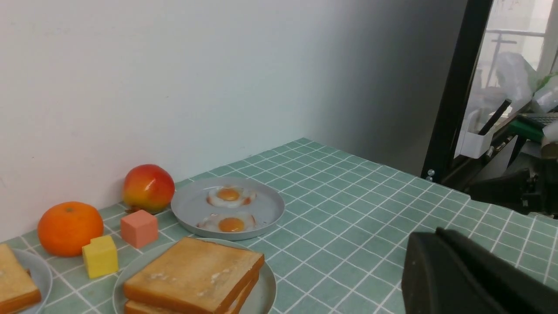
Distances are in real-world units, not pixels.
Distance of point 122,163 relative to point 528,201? 590 mm
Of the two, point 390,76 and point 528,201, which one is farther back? point 390,76
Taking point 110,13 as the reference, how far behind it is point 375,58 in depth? 637 mm
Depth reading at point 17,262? 455 mm
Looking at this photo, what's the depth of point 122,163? 656 mm
